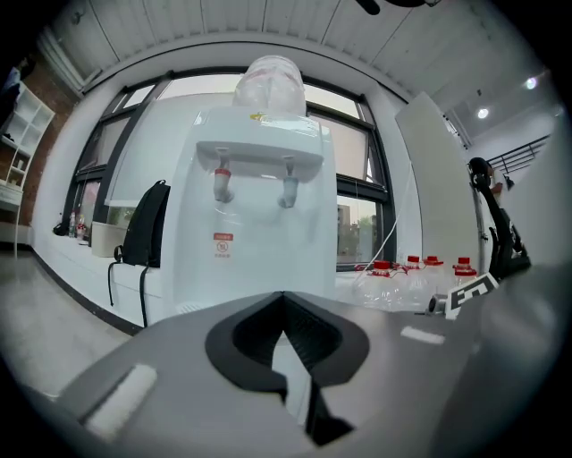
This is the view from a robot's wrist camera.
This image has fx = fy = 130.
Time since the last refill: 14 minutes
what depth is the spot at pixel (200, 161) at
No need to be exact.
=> Around 21 cm
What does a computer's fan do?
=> It moves air through the computer to keep its parts cool.
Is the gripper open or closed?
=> It looks closed at the tips.
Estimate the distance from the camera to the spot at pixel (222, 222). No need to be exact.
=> Around 23 cm
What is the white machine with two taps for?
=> It is used for dispensing drinking water.
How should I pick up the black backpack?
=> Grip it by its top handle or a strap and lift it steadily.
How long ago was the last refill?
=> The last refill was 14 minutes ago.
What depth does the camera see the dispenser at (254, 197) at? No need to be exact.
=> Around 24 cm
